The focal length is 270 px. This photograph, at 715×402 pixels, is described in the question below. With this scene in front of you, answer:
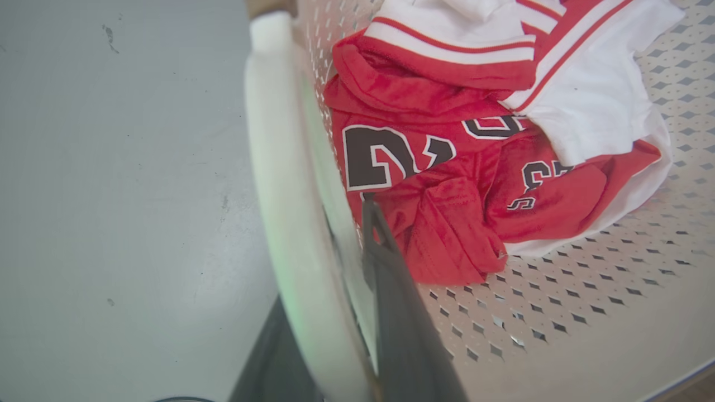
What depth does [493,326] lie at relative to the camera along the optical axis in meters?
0.161

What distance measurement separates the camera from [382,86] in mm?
196

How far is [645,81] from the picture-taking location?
218 millimetres

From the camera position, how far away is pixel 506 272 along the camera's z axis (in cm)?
19.9

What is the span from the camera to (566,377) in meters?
0.122

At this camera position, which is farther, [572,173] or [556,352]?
[572,173]

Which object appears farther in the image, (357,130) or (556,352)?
(357,130)

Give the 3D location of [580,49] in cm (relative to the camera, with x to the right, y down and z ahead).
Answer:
(16.1, -10.3, 19.0)

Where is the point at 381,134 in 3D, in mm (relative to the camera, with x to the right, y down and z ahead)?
(20, -44, 212)

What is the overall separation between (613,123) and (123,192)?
37.7cm

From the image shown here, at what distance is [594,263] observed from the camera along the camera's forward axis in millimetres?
186

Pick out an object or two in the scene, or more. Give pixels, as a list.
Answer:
- floor (111,167)

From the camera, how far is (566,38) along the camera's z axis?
185 millimetres

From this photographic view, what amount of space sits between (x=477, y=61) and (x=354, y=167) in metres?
0.112

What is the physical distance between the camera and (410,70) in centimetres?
19.5

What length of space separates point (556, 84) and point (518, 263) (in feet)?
0.440

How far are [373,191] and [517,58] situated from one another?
5.24 inches
